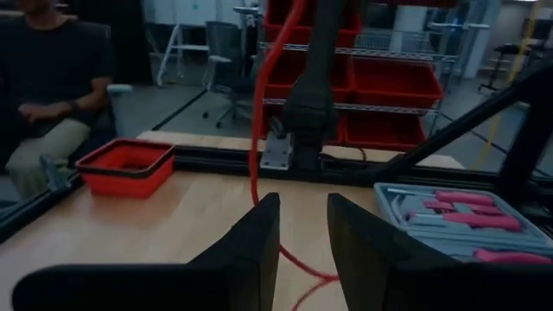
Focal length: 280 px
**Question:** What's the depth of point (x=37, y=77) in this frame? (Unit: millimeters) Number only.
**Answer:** 1299

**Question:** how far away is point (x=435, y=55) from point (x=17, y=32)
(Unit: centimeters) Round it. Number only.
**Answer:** 229

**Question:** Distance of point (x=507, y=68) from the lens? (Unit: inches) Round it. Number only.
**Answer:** 180

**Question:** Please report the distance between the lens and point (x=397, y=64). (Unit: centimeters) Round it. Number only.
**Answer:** 188

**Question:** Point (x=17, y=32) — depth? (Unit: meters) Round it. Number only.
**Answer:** 1.26

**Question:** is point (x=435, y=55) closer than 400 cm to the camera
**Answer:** yes

